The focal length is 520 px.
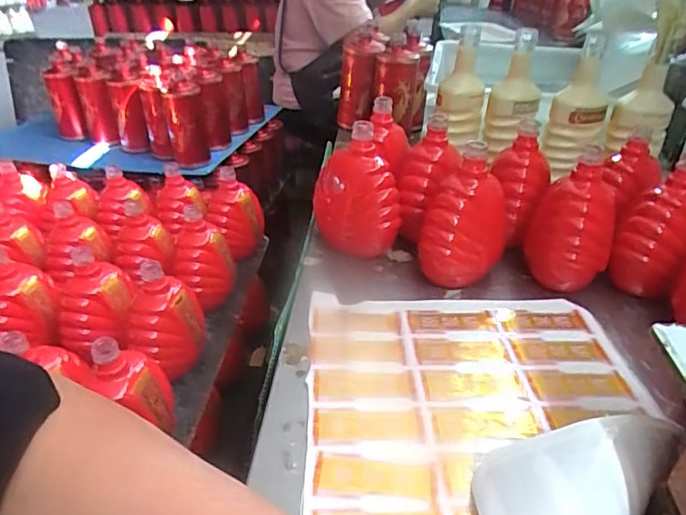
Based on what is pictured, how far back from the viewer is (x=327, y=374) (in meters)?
0.52

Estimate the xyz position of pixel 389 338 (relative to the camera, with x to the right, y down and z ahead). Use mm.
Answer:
(51, 90, 576)

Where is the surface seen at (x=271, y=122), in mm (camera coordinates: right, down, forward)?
(-215, -402, 1549)

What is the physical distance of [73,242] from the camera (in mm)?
836

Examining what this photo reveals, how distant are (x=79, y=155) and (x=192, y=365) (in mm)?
870

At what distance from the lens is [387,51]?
39.19 inches

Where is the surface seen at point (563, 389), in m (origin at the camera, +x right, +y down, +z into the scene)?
(0.215, 0.129, 0.507)

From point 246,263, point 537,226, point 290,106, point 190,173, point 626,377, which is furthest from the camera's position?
point 290,106

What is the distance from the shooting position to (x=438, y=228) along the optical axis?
24.58 inches

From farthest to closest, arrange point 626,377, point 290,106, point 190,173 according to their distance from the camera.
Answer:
point 290,106, point 190,173, point 626,377

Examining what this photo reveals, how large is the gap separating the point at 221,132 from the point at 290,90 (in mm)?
538

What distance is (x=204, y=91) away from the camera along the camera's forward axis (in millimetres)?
1217

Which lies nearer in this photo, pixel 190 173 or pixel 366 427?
pixel 366 427

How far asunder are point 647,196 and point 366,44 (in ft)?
2.00

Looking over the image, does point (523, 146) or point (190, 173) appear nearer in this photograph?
point (523, 146)

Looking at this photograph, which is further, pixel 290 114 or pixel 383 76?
pixel 290 114

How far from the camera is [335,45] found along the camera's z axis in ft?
4.90

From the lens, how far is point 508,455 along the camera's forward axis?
1.365 feet

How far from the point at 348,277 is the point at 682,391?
38.3 cm

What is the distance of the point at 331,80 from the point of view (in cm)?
159.2

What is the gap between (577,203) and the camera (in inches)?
23.24

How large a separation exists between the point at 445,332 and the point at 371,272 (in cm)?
15.2

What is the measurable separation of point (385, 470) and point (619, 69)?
2.728 ft
